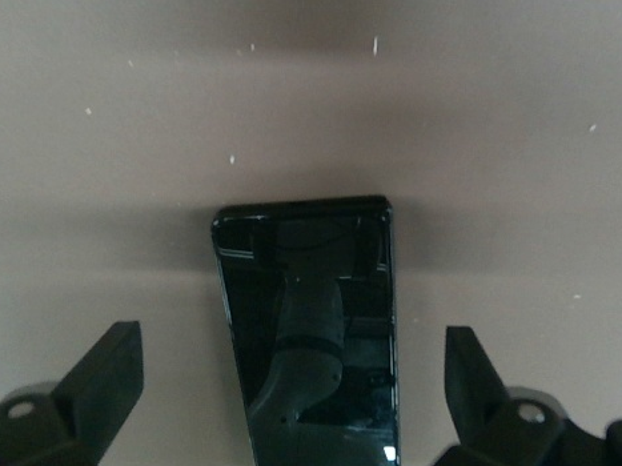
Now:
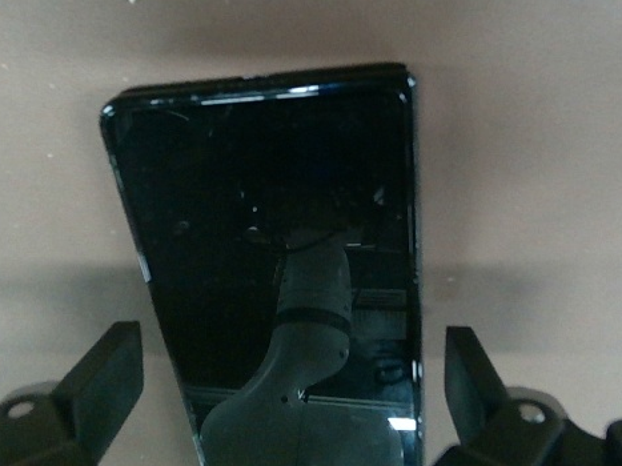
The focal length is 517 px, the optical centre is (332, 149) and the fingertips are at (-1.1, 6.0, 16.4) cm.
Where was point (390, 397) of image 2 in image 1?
[375, 420]
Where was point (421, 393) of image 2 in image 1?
[398, 420]
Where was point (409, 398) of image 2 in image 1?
[390, 424]
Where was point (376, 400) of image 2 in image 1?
[361, 423]
